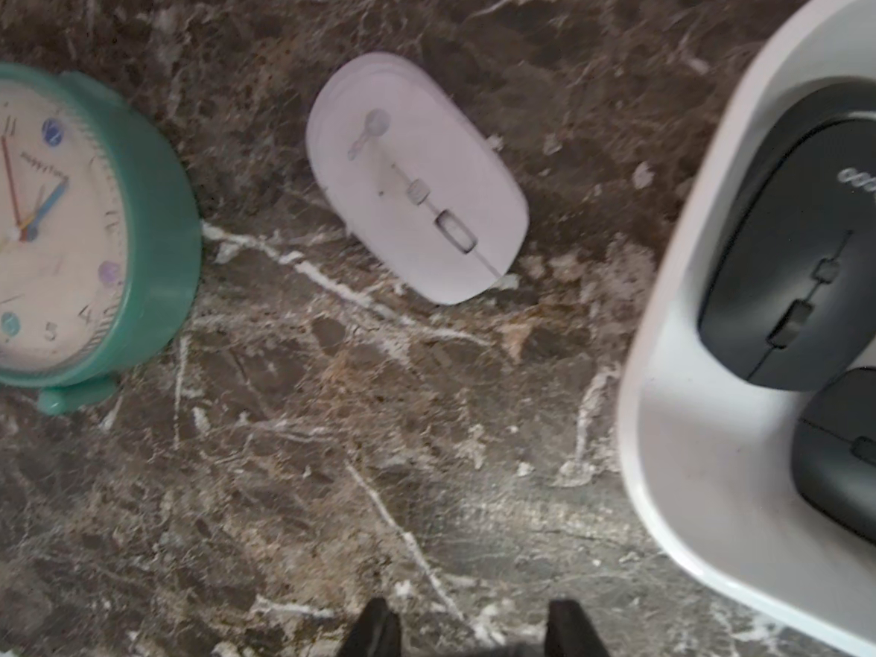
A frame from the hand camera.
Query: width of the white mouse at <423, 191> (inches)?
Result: The physical width of the white mouse at <423, 191> comes out to 2.3 in.
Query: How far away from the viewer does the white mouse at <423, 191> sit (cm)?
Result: Along the camera's viewing axis, the white mouse at <423, 191> is 18.2 cm out.
